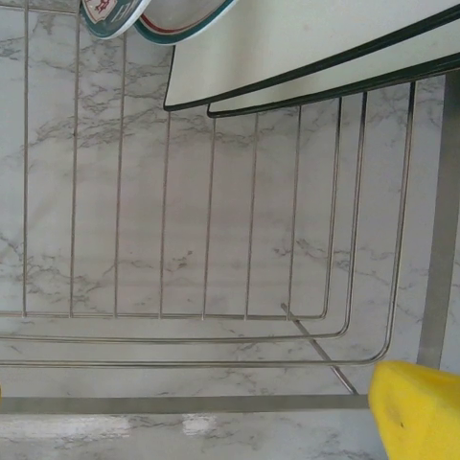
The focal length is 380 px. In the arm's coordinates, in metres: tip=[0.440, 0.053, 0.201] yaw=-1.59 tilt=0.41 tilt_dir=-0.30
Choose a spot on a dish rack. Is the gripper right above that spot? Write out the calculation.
Dish rack: at (457, 80)
Where the gripper would land: (154, 273)
Offset right in the picture ≈ 0.141 m
Offset up in the picture ≈ 0.107 m
Picture right, in the arm's axes = (cos(yaw), sin(yaw)) = (cos(-1.59), sin(-1.59)) = (-0.019, -1.000)
Picture up, in the arm's axes = (-sin(yaw), cos(yaw)) = (1.000, -0.019)
Move = offset right × picture right + offset up × picture up = 0.141 × (-0.019, -1.000) + 0.107 × (1.000, -0.019) = (0.104, -0.143) m
New position = tip + move = (0.440, 0.053) + (0.104, -0.143) = (0.544, -0.090) m
Distance to move = √(0.104² + (-0.143)²) = 0.177 m
Lined up (within 0.02 m)? 0.177 ≥ 0.02, so no
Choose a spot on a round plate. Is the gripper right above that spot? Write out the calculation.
Round plate: at (168, 23)
Where the gripper would land: (154, 273)
Offset right in the picture ≈ 0.005 m
Offset up in the picture ≈ 0.146 m
Picture right, in the arm's axes = (cos(yaw), sin(yaw)) = (cos(-1.59), sin(-1.59)) = (-0.019, -1.000)
Picture up, in the arm's axes = (-sin(yaw), cos(yaw)) = (1.000, -0.019)
Move = offset right × picture right + offset up × picture up = 0.005 × (-0.019, -1.000) + 0.146 × (1.000, -0.019) = (0.146, -0.008) m
New position = tip + move = (0.440, 0.053) + (0.146, -0.008) = (0.586, 0.045) m
Distance to move = √(0.146² + (-0.008)²) = 0.146 m
Lined up (within 0.02 m)? 0.146 ≥ 0.02, so no
